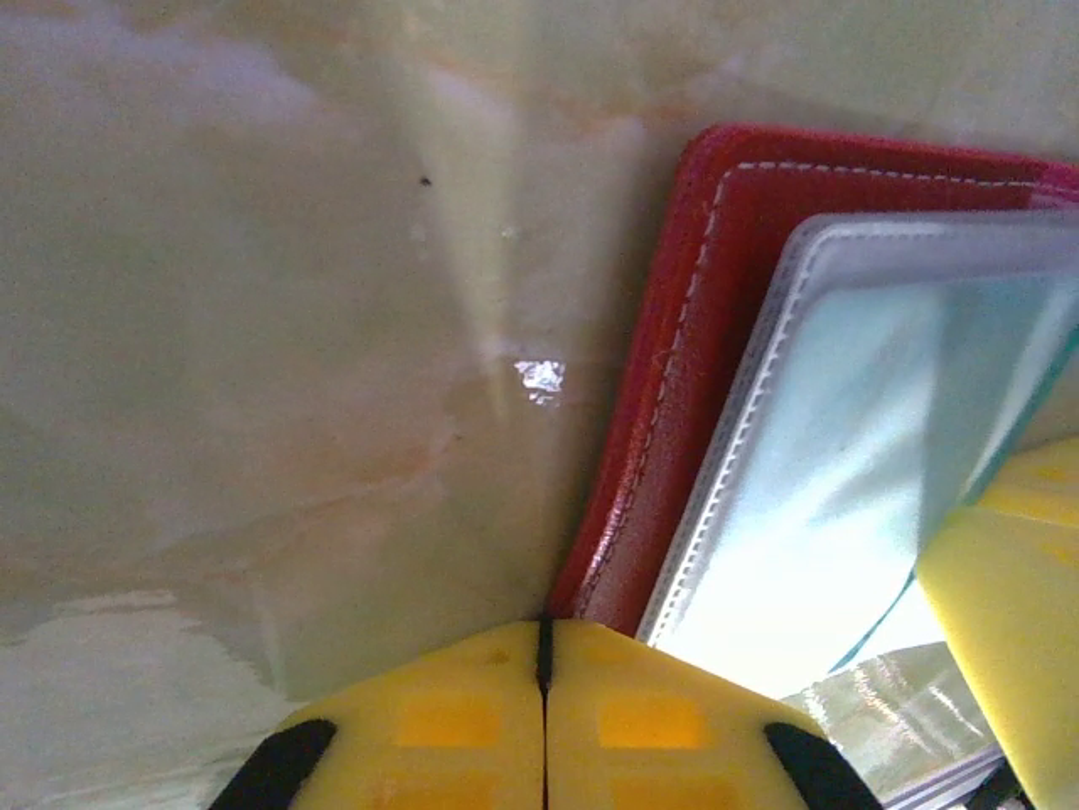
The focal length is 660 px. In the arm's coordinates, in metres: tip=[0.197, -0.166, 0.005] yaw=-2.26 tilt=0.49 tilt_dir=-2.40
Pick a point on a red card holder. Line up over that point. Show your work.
Red card holder: pixel (751, 181)
Spot straight below the gripper: (547, 611)
Offset right in the image ≈ 0.016 m
Offset up in the image ≈ 0.060 m
Image right, in the arm's axes = (cos(yaw), sin(yaw)) = (cos(-2.26), sin(-2.26)) = (-0.636, -0.772)
Image up, in the arm's axes = (-sin(yaw), cos(yaw)) = (0.772, -0.636)
Move = offset right × image right + offset up × image up = 0.016 × (-0.636, -0.772) + 0.060 × (0.772, -0.636) = (0.036, -0.051) m
New position = tip + move = (0.197, -0.166) + (0.036, -0.051) = (0.233, -0.217) m
Distance to move = √(0.036² + (-0.051)²) = 0.062 m
Already lined up (within 0.02 m)? 0.062 ≥ 0.02, so no
